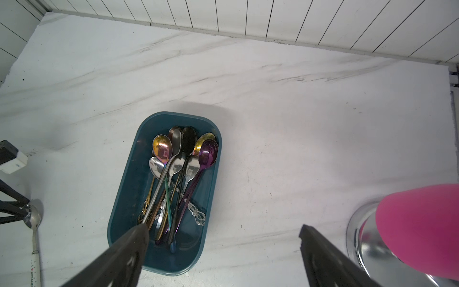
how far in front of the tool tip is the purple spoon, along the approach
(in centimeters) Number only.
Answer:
21.1
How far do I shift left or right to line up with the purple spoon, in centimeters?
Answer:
2.8 left
